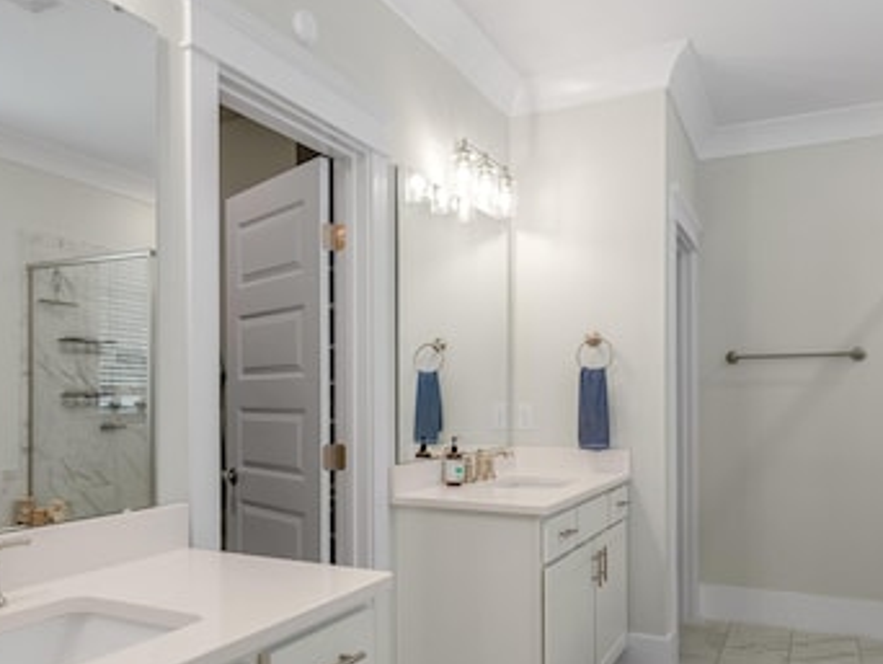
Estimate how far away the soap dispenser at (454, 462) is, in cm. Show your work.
Edges: (454, 437), (454, 487)
True size ≈ 18.6 cm
Size in the image = 487 - 437 = 50 px
Focal length ≈ 760 px
Distance from the camera = focal length × true size / size in the image = 760 × 18.6 / 50 = 282.7 cm
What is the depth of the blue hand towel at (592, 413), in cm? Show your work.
Edges: (594, 366), (593, 450)
True size ≈ 34.9 cm
Size in the image = √((594 - 593)² + (450 - 366)²) = 84 px
Distance from the camera = focal length × true size / size in the image = 760 × 34.9 / 84 = 315.8 cm
